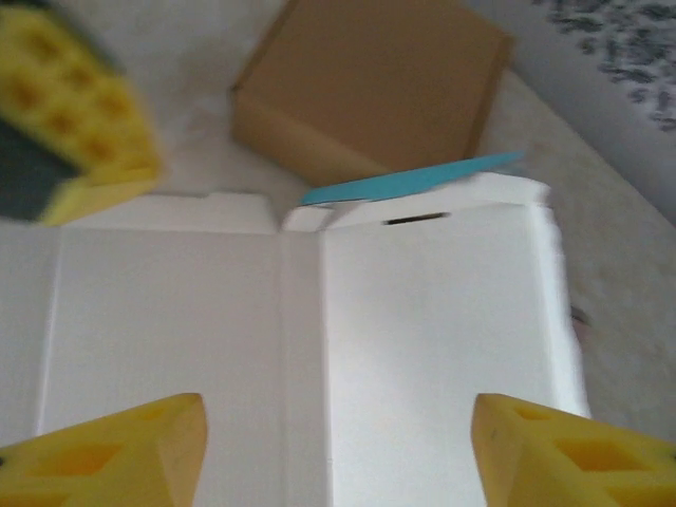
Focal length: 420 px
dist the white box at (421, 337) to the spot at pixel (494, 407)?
16.4cm
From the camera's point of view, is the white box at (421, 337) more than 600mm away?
no
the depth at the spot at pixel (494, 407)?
8.3cm
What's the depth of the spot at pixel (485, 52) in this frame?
29.3cm
